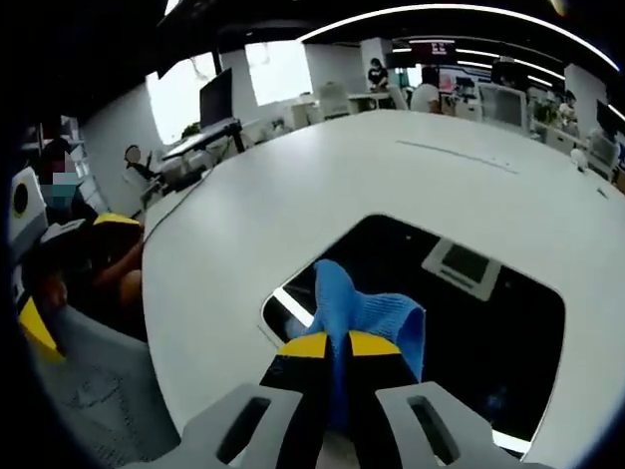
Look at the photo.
Query: depth from camera for point <382, 216>
Result: about 0.22 metres
Query: depth from camera for point <269, 93>
Result: about 4.22 metres
Query: depth from camera for point <497, 163>
Result: about 0.29 metres
Query: depth from camera for point <358, 87>
Result: about 5.19 metres
Query: depth from camera for point <318, 78>
Result: about 4.59 metres
Query: depth from camera for point <272, 130>
Result: about 4.49 metres
